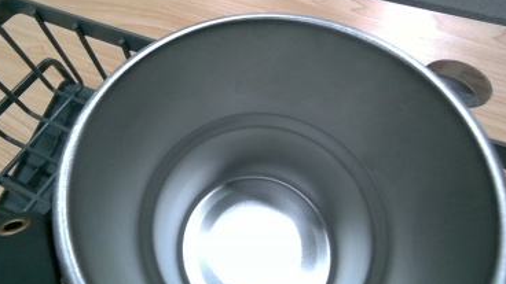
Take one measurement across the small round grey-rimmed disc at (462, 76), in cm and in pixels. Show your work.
Physical size ≈ 4.6 cm
Edge pixels: (445, 59), (487, 101)
Apparent size = sqrt((487 - 445)^2 + (101 - 59)^2) = 59 px
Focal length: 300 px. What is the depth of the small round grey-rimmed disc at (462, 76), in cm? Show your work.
Depth = focal length * physical size / apparent size = 300 * 4.6 / 59 = 23.4 cm
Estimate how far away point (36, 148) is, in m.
0.18
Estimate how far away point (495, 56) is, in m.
0.24
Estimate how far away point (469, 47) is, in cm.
25.2
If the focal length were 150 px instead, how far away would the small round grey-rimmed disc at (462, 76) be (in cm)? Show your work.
Depth = focal length * physical size / apparent size = 150 * 4.6 / 59 = 11.7 cm
